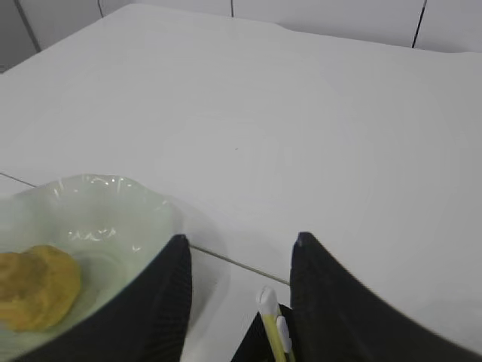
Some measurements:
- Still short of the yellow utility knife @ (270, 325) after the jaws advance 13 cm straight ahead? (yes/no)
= no
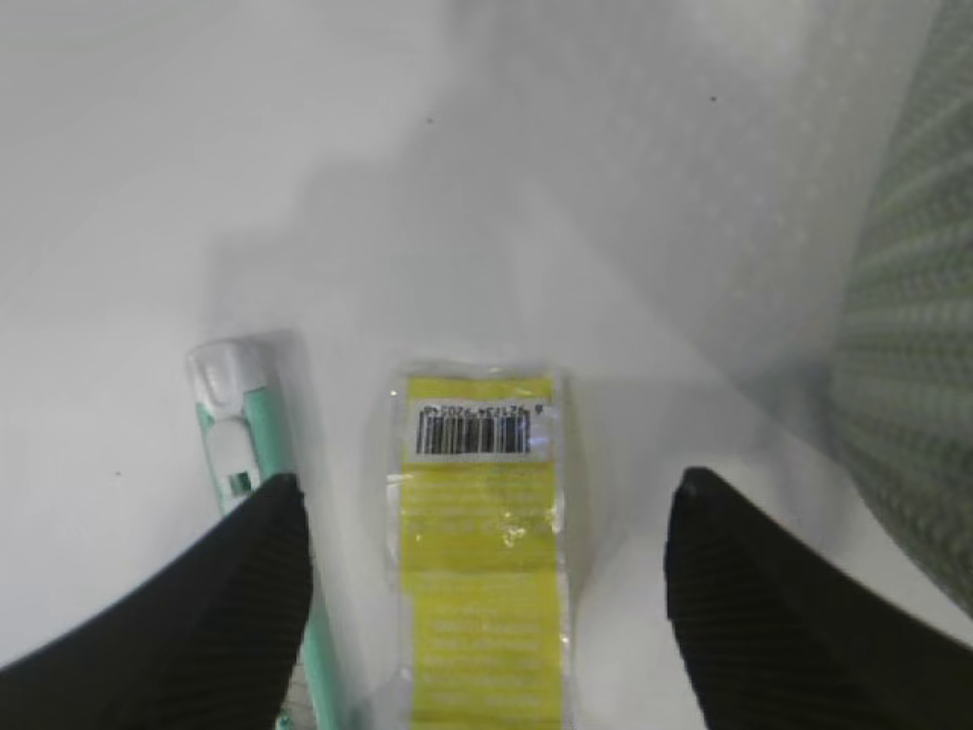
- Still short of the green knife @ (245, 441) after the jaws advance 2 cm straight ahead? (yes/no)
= yes
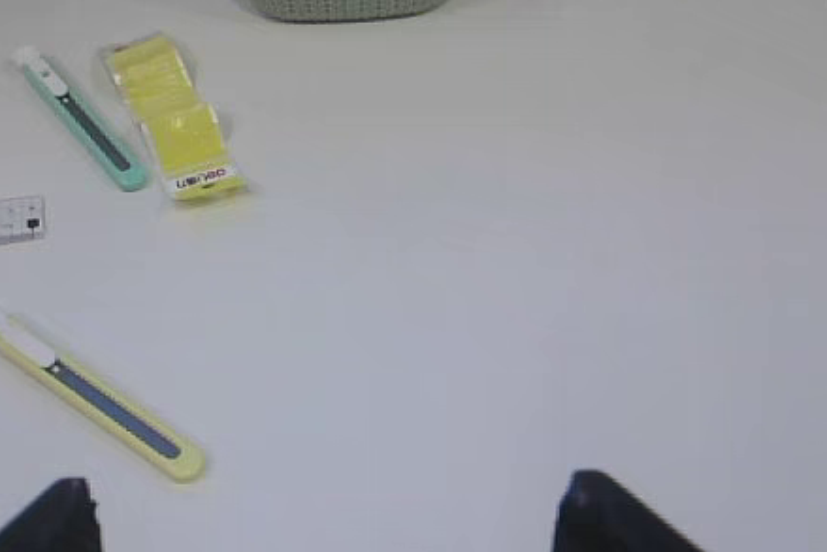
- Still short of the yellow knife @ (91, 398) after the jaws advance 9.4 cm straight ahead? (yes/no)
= yes
